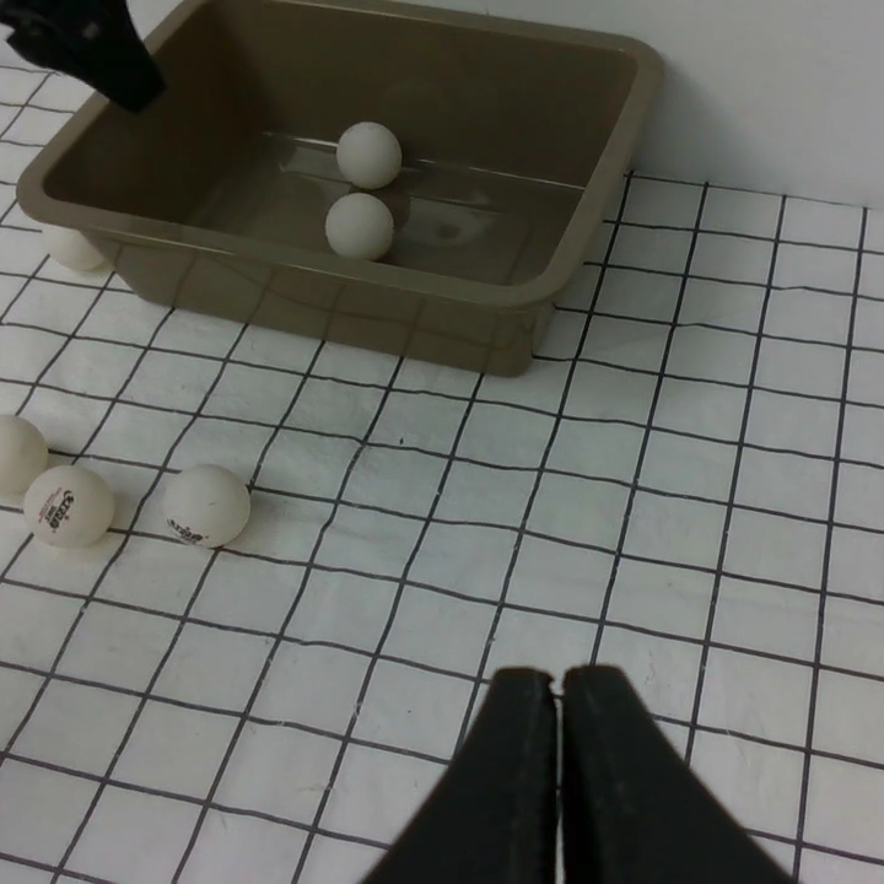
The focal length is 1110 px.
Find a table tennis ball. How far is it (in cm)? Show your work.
Pixel: (69, 501)
Edge pixels: (69, 465), (69, 548)
Size in pixels = 548 − 465 = 83 px
Real size ≈ 4.0 cm
Depth = focal length × real size / size in pixels = 1110 × 4.0 / 83 = 53.5 cm
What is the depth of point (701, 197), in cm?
69.1
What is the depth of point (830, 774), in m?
0.457
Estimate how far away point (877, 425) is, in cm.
57.1
